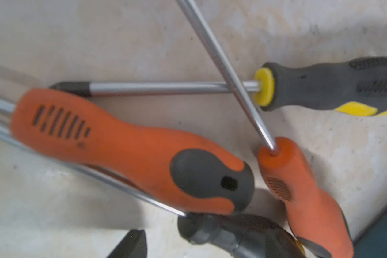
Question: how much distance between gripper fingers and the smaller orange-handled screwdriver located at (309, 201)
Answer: 5 centimetres

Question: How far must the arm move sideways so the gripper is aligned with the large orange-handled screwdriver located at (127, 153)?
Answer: left: 2 centimetres

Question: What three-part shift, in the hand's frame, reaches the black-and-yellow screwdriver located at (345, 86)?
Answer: right: 6 centimetres, up: 6 centimetres and forward: 1 centimetre

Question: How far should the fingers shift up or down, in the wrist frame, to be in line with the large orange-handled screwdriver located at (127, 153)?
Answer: up: 5 centimetres

